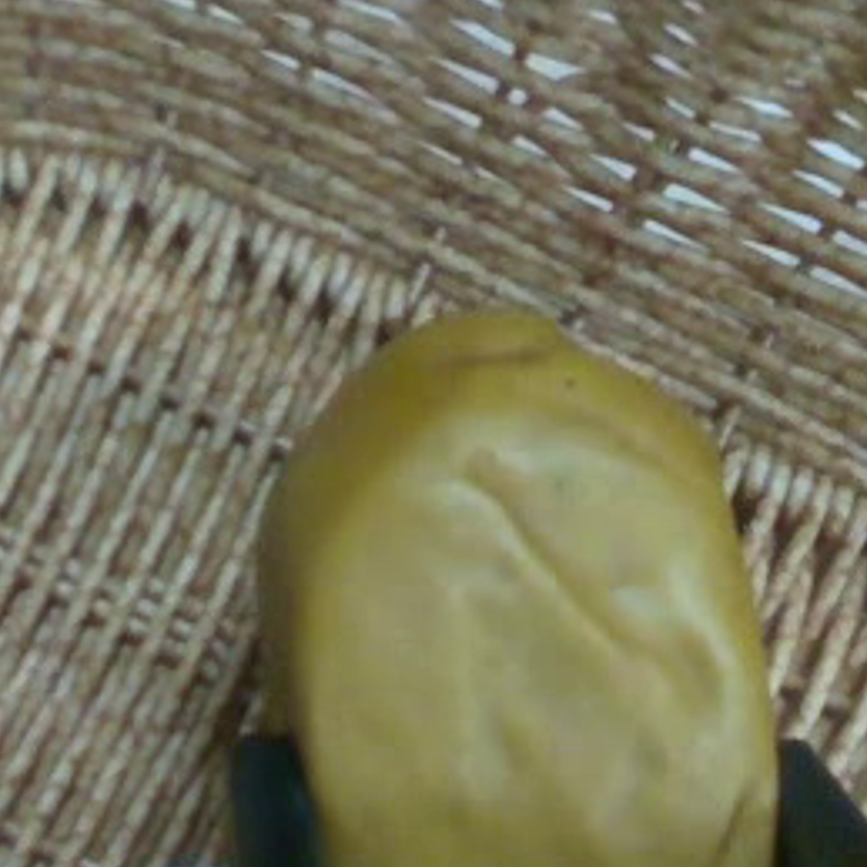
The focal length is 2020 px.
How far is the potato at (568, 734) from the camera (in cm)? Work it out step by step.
Physical span ≈ 4.0 cm
Opposite edges: (298, 755), (775, 718)
Span in pixels = √((775 − 298)² + (755 − 718)²) = 478 px
Distance from the camera = focal length × physical span / span in pixels = 2020 × 4.0 / 478 = 16.9 cm
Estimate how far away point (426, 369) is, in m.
0.195
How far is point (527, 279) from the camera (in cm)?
25.6
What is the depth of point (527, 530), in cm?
17.6
